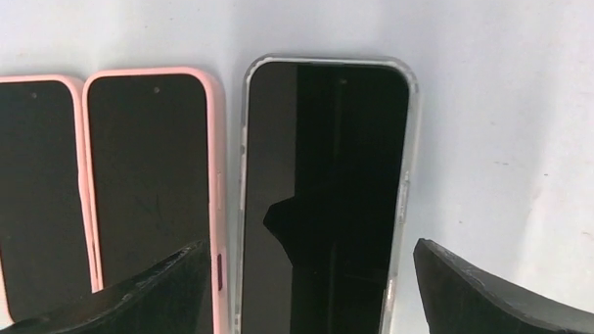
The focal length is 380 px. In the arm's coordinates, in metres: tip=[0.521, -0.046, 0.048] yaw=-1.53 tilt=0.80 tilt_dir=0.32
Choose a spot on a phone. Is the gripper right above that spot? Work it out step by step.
Phone: at (155, 141)
Where the gripper would land: (325, 242)
Offset right in the picture ≈ -0.082 m
Offset up in the picture ≈ 0.045 m
Picture right, in the arm's axes = (cos(yaw), sin(yaw)) = (cos(-1.53), sin(-1.53)) = (0.041, -0.999)
Picture up, in the arm's axes = (-sin(yaw), cos(yaw)) = (0.999, 0.041)
Move = offset right * picture right + offset up * picture up = -0.082 * (0.041, -0.999) + 0.045 * (0.999, 0.041) = (0.042, 0.084) m
New position = tip + move = (0.521, -0.046) + (0.042, 0.084) = (0.563, 0.038) m
Length of the move = sqrt(0.042^2 + 0.084^2) = 0.094 m
Lined up (within 0.02 m)? 0.094 >= 0.02, so no
